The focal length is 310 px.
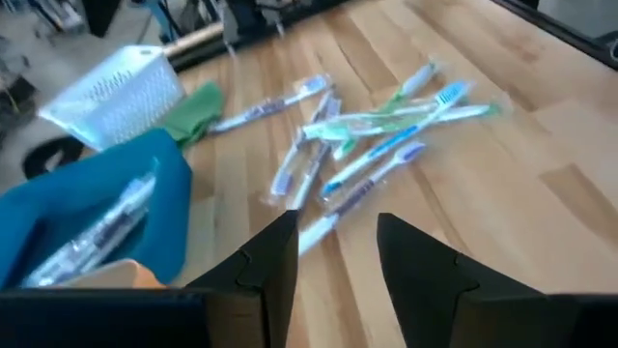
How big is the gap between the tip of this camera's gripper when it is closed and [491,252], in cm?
18.7

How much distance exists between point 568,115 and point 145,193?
0.463m

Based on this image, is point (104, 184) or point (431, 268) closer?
point (431, 268)

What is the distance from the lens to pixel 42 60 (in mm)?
4584

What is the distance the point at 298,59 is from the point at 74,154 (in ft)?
1.419

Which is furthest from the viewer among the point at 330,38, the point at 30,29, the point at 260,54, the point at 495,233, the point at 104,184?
the point at 30,29

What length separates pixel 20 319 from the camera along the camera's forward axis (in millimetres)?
34

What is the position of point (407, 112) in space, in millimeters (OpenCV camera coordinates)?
(108, -72, 349)

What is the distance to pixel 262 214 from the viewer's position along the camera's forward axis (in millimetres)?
339

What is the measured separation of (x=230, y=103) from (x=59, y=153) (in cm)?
32.8

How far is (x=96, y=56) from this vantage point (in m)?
3.896

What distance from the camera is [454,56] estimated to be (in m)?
0.401

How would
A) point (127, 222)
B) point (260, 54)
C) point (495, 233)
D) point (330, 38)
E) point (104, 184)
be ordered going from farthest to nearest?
point (260, 54), point (330, 38), point (104, 184), point (127, 222), point (495, 233)

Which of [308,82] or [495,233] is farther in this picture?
[308,82]

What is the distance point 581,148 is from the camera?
269 millimetres

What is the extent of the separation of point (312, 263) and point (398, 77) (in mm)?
270

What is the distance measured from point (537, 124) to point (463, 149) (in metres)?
0.073

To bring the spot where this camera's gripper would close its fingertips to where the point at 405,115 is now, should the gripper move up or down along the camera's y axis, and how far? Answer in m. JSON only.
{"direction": "up", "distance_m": 0.087}

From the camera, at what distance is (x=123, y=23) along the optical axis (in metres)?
4.477

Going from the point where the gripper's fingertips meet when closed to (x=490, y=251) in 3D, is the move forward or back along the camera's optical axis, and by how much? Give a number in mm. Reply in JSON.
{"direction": "forward", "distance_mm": 131}

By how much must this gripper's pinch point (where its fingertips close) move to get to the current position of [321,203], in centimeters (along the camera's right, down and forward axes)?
(0.0, 0.8, 21.3)

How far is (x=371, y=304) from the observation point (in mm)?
245

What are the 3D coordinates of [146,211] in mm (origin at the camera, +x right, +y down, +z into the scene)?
(-207, 43, 391)

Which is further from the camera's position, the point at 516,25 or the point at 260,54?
the point at 260,54

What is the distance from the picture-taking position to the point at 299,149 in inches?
14.98

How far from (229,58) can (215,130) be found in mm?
230

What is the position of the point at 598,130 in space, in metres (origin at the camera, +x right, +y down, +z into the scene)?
(0.255, -0.040, 0.274)
